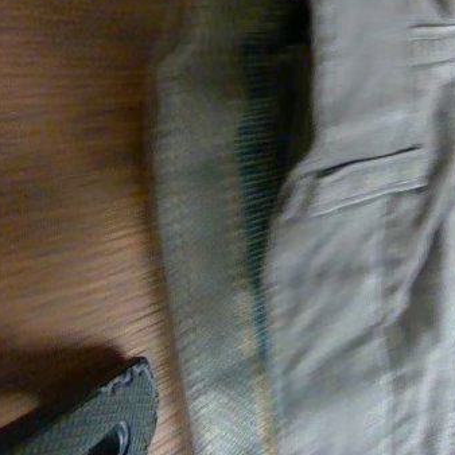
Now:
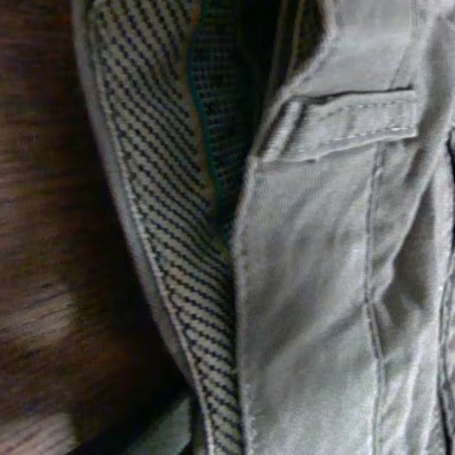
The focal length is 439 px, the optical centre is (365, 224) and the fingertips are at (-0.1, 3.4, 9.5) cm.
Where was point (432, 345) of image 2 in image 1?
[446, 364]
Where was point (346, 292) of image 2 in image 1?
[361, 315]
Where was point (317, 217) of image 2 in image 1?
[331, 256]
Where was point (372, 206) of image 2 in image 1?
[382, 245]
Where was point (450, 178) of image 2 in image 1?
out of view
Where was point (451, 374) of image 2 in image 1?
out of view
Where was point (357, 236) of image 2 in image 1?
[369, 269]
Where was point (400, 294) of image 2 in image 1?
[417, 317]
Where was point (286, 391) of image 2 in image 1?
[307, 391]
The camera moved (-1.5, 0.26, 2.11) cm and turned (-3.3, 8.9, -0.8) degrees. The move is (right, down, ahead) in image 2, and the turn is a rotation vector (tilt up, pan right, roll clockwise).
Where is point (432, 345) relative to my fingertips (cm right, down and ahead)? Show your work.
Match in image 1: (446, 364)
Lens distortion: small
Corrected for the turn = (446, 364) rotated by (3.3, -8.9, 0.8) degrees = (374, 335)
Shift in x = 374 - 432 = -58 px
Pixels from centre = 374 - 365 = 9 px
Depth = (focal length * move right - pixels from centre * move ahead) / shift = (439 * (-1.5) - 9 * 2.11) / (-58) = (-658.5 - 18.99) / (-58) = -677.49 / (-58) = 11.7 cm
Right of the camera = (x - centre x) * depth / focal length = (432 - 365) * 11.7 / 439 = 1.8 cm
Down from the camera = (y - centre y) * depth / focal length = (345 - 224) * 11.7 / 439 = 3.2 cm
Offset = (right, down, depth) - fingertips = (1.8, 3.2, 11.7) - (-0.1, 3.4, 9.5) = (1.9, -0.2, 2.2) cm
Is that point where the fingertips would close? no
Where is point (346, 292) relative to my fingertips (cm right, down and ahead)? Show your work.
Match in image 1: (361, 315)
Lens distortion: small
Corrected for the turn = (361, 315) rotated by (3.3, -8.9, 0.8) degrees = (291, 289)
Shift in x = 291 - 346 = -55 px
Pixels from centre = 291 - 365 = -74 px
Depth = (focal length * move right - pixels from centre * move ahead) / shift = (439 * (-1.5) - (-74) * 2.11) / (-55) = (-658.5 - (-156.14)) / (-55) = -502.36 / (-55) = 9.1 cm
Right of the camera = (x - centre x) * depth / focal length = (346 - 365) * 9.1 / 439 = -0.4 cm
Down from the camera = (y - centre y) * depth / focal length = (292 - 224) * 9.1 / 439 = 1.4 cm
Offset = (right, down, depth) - fingertips = (-0.4, 1.4, 9.1) - (-0.1, 3.4, 9.5) = (-0.3, -2.0, -0.4) cm
Is that point where the fingertips would close? no
